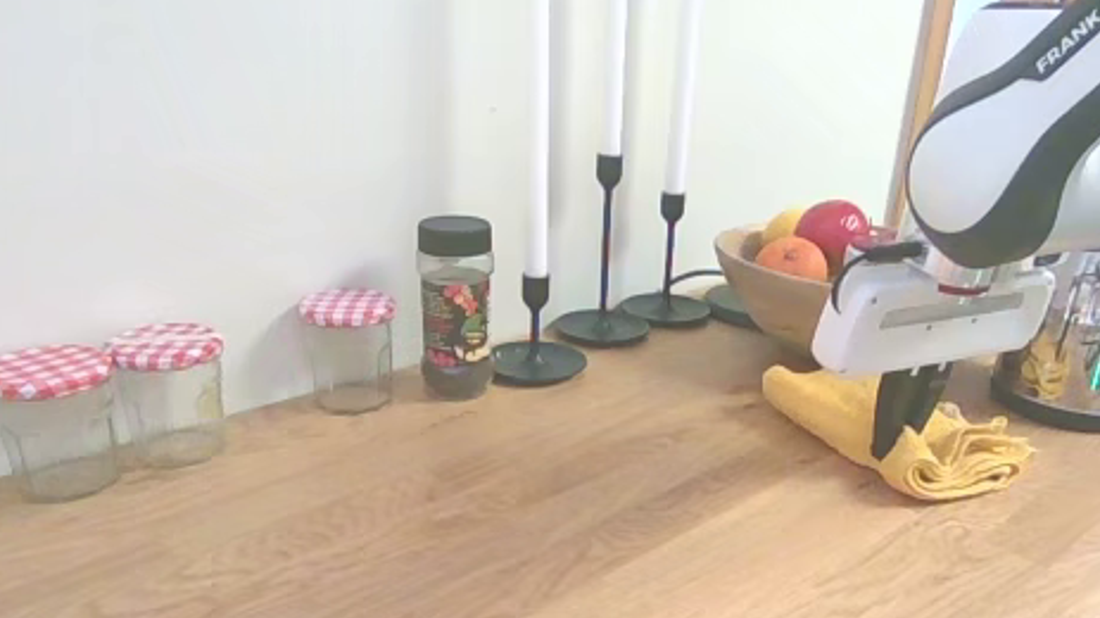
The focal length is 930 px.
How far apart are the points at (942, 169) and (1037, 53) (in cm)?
7.1
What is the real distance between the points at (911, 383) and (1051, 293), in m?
0.12
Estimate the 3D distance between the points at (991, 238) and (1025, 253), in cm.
2.7
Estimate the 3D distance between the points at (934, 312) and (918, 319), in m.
0.01
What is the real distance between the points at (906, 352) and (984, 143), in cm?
22.0
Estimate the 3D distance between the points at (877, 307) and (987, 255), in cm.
13.6
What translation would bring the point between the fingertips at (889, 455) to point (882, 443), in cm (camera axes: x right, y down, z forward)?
-0.9, -1.0, -0.9
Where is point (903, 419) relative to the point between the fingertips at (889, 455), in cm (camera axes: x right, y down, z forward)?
0.0, -3.0, -3.6
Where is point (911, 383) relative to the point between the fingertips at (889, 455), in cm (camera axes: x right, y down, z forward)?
-0.1, -5.7, -5.6
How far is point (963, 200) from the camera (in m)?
0.50
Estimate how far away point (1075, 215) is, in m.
0.50
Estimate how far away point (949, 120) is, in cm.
50.4
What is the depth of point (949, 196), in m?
0.50
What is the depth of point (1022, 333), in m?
0.73
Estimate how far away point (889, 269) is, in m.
0.65
